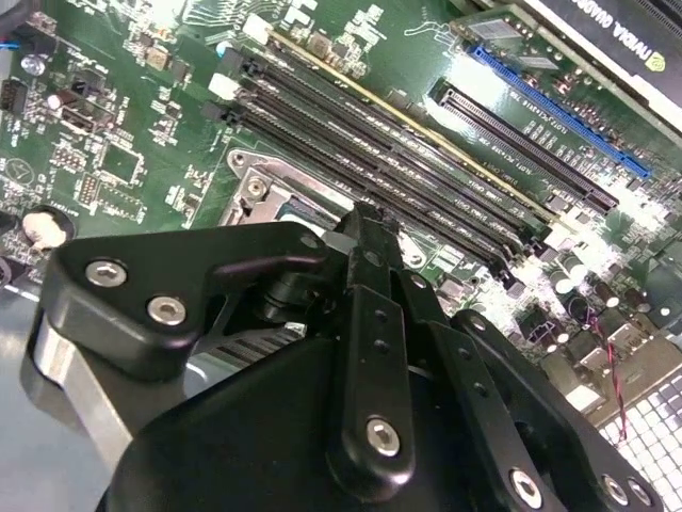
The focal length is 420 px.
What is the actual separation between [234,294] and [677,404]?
0.196 metres

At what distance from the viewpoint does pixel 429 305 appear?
11.6cm

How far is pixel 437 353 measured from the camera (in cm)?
9.2

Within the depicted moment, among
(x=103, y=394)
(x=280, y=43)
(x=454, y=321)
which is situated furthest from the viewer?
(x=280, y=43)

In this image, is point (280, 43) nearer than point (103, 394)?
No

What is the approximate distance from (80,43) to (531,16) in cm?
16.3

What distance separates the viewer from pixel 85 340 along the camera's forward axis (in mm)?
67

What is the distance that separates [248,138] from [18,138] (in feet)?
0.337

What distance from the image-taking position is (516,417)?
0.321ft

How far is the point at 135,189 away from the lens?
7.59 inches

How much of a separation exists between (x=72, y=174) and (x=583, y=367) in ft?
0.869

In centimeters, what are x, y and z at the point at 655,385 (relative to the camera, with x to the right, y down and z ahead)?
(14.4, 6.0, 19.0)

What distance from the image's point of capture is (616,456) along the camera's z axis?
8.6 cm

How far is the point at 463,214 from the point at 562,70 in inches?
3.34

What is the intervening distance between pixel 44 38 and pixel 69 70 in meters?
0.013

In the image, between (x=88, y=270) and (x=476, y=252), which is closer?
(x=88, y=270)

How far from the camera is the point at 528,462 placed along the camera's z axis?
71mm

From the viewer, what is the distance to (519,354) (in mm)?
111

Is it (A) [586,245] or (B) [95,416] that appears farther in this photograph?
(A) [586,245]

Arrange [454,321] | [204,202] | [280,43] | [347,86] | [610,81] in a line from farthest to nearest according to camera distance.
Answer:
[204,202]
[347,86]
[280,43]
[454,321]
[610,81]

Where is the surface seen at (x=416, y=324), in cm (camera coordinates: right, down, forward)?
(1.9, 1.7, 10.4)

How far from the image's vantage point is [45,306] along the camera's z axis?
68 mm

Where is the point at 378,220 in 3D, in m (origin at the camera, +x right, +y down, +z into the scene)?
(0.014, -0.012, 0.150)
